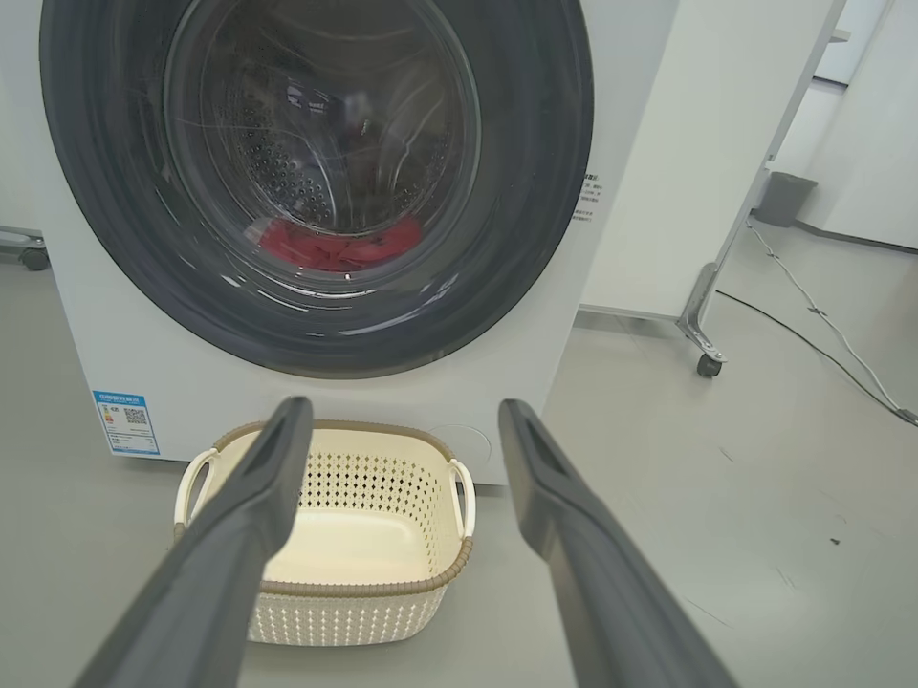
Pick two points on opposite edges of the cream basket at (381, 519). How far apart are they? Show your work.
Physical span: about 25.2 cm
Opposite edges: (338, 645), (413, 430)
Span in pixels = sqrt((413 - 338)^2 + (645 - 430)^2) = 228 px
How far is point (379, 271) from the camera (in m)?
0.523
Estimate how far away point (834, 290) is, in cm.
192.4
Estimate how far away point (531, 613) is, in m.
0.574
